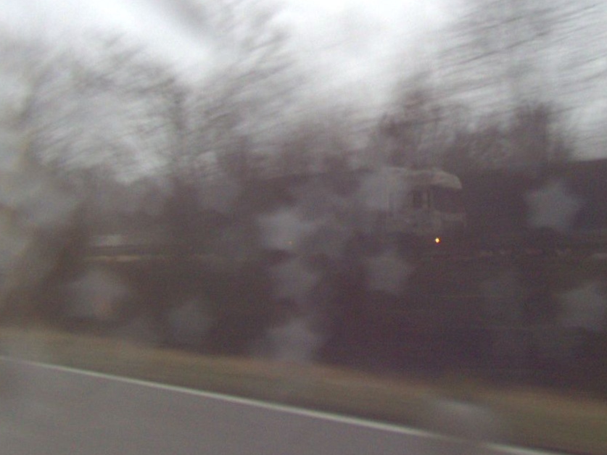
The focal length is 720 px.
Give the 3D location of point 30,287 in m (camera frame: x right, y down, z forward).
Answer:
(-7.05, 1.52, 19.04)

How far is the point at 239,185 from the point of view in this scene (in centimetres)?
1591

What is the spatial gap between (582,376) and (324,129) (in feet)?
21.7

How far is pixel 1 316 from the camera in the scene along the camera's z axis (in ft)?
67.1

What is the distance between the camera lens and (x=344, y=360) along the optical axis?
1126 centimetres

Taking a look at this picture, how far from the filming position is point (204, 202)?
1562 cm

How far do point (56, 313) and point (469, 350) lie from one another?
10958mm

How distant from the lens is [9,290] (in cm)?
2048

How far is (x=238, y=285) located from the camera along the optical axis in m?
13.9

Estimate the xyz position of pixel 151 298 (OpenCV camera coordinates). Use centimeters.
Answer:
(-315, 143, 1517)

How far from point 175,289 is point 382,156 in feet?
18.5

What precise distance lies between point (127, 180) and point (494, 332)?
1236cm

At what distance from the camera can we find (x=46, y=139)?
2010cm

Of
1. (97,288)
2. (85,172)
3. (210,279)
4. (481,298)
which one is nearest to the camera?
(481,298)

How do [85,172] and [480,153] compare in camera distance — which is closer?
[480,153]

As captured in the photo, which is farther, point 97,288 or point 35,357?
point 97,288

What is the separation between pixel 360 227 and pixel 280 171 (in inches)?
88.4

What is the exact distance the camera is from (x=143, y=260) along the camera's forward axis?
16.2 metres

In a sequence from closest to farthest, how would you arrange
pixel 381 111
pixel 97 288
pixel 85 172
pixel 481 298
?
pixel 481 298
pixel 381 111
pixel 97 288
pixel 85 172

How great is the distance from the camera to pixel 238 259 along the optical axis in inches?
567

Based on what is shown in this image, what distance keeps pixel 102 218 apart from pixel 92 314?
355cm

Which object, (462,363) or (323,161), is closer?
(462,363)

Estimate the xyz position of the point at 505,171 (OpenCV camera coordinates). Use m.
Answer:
(3.57, -0.95, 12.60)
